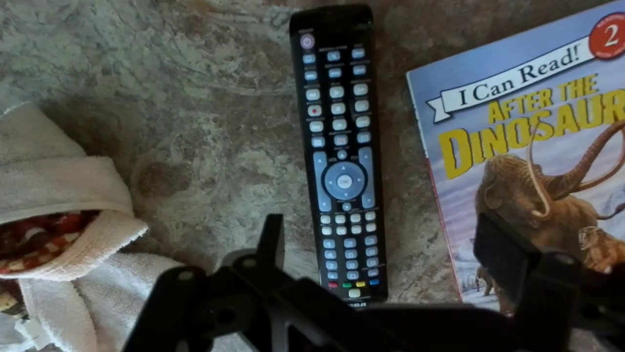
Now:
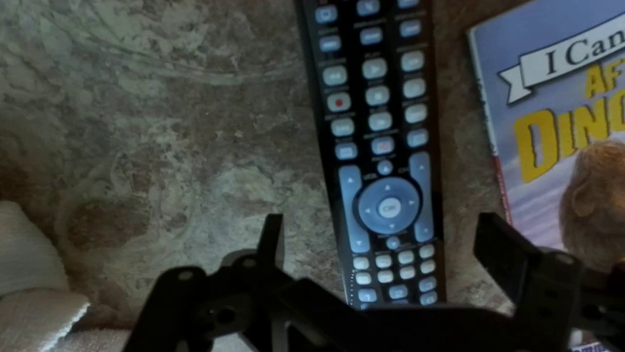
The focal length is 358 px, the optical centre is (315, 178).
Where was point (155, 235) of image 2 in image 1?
[193, 191]
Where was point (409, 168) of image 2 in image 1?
[358, 157]
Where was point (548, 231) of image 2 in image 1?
[467, 218]
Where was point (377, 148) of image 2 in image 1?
[337, 141]
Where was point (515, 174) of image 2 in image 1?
[441, 172]
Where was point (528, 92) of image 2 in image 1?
[448, 115]
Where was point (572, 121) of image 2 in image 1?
[480, 138]
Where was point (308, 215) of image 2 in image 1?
[296, 188]
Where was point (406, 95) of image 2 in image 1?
[356, 109]
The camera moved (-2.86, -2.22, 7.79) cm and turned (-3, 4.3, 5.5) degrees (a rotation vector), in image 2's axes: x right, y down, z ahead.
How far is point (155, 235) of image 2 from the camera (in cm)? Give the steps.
Match in image 1: (193, 191)
Lens distortion: small
With the camera's turn undone = (193, 191) rotated by (3, -4.3, -5.5) degrees = (163, 186)
Parallax in y = 186 − 235 = -49 px
Pixels from centre = 186 − 178 = 8 px
Depth = (focal length × move down − pixels from centre × move ahead) ÷ parallax = (358 × (-2.22) − 8 × 7.79) ÷ (-49) = (-794.76 − 62.32) ÷ (-49) = -857.08 ÷ (-49) = 17.5 cm
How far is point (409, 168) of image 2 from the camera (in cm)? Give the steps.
Match in image 1: (358, 157)
Lens distortion: small
With the camera's turn undone = (358, 157) rotated by (3, -4.3, -5.5) degrees = (328, 136)
Parallax in x = 328 − 409 = -81 px
Pixels from centre = 328 − 315 = 13 px
Depth = (focal length × move right − pixels from centre × move ahead) ÷ parallax = (358 × (-2.86) − 13 × 7.79) ÷ (-81) = (-1023.88 − 101.27) ÷ (-81) = -1125.15 ÷ (-81) = 13.9 cm
